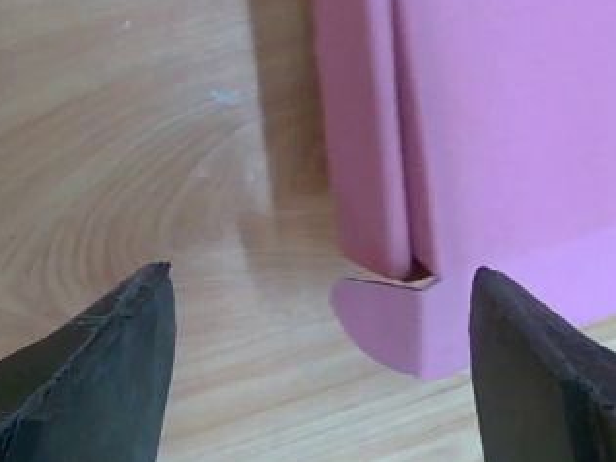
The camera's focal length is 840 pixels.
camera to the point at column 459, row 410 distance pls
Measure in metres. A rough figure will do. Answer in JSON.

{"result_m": 0.24}

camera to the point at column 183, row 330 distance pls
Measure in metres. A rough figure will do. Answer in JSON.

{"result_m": 0.20}

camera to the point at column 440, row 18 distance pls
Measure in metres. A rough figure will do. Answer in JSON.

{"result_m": 0.17}

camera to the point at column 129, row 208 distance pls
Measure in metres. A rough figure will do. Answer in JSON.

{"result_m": 0.19}

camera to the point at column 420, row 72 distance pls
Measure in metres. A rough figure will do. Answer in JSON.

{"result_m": 0.17}

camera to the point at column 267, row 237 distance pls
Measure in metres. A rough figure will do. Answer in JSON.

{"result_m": 0.21}

